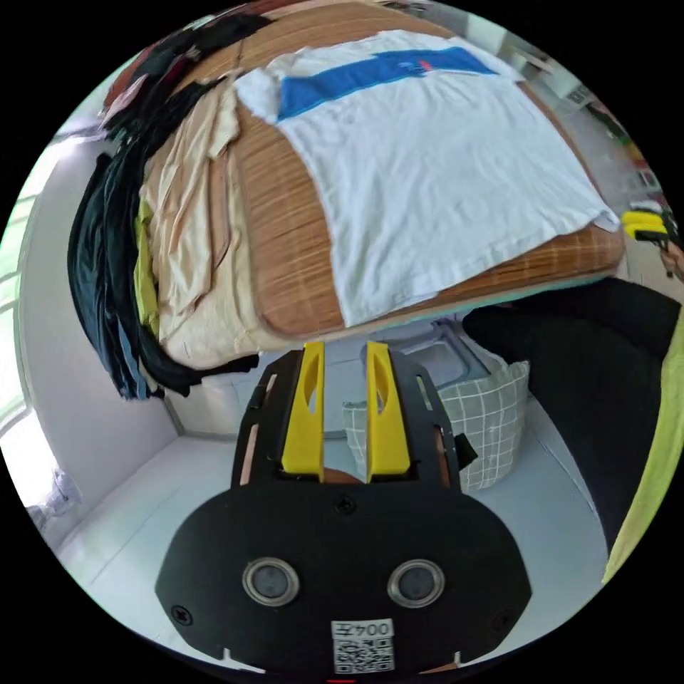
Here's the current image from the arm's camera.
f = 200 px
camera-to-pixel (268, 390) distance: 3.4 inches
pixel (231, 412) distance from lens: 50.9 inches
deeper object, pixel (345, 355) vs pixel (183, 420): Pixel (183, 420)
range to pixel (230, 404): 50.4 inches
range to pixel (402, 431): 2.8 inches
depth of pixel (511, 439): 13.3 inches
